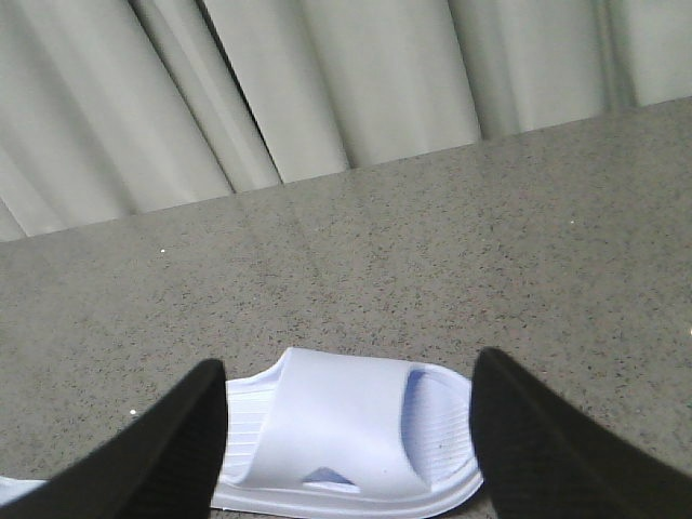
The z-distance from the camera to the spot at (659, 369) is 31.2 cm.
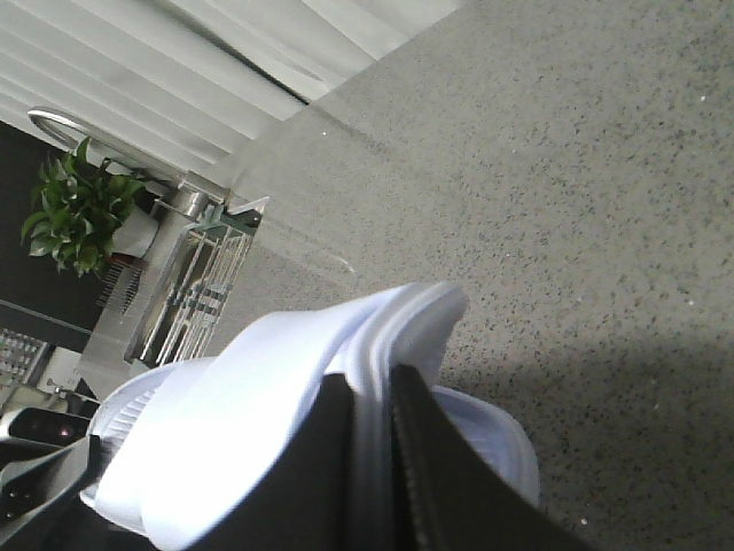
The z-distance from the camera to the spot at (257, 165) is 107.4 cm.
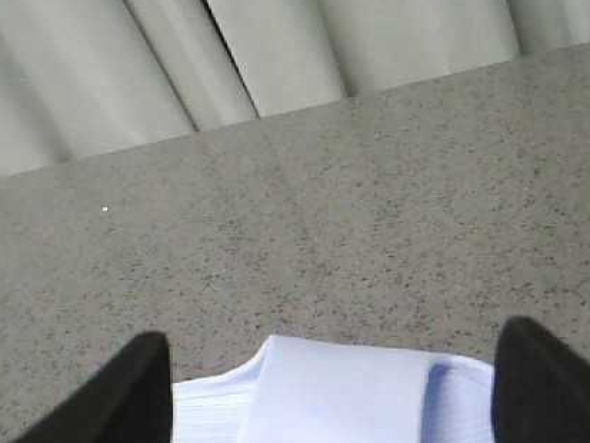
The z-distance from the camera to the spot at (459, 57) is 62.8 cm.
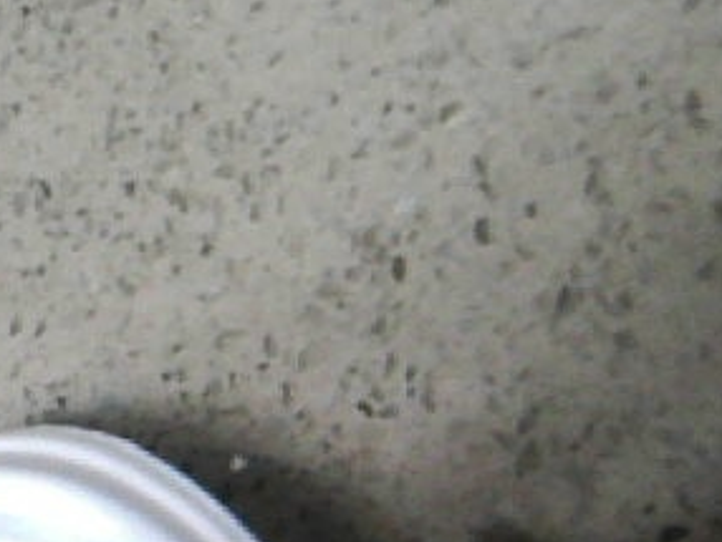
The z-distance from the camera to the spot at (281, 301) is 14.7 cm.
